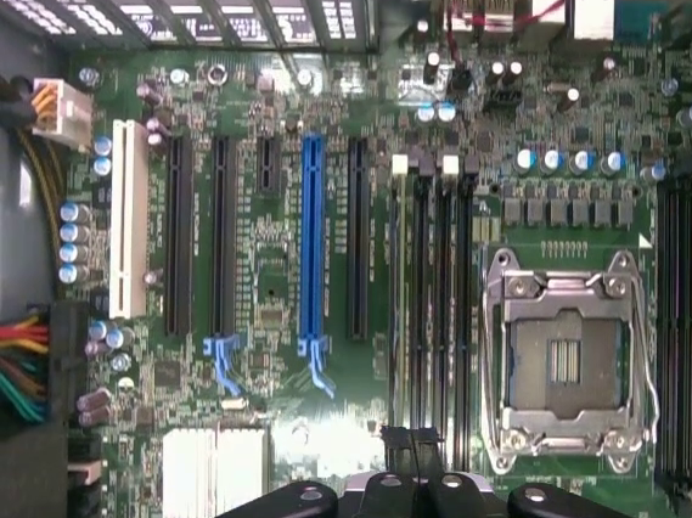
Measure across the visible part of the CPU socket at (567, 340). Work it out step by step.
True size ≈ 8.4 cm
Edges: (567, 272), (569, 454)
Apparent size = sqrt((569 - 567)^2 + (454 - 272)^2) = 182 px
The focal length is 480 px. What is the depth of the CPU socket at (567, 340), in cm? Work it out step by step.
Distance = focal length * true size / apparent size = 480 * 8.4 / 182 = 22.2 cm
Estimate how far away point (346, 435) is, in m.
0.222
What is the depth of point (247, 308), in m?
0.223
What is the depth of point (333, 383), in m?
0.222
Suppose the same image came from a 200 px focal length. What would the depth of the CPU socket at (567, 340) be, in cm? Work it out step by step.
Distance = focal length * true size / apparent size = 200 * 8.4 / 182 = 9.2 cm
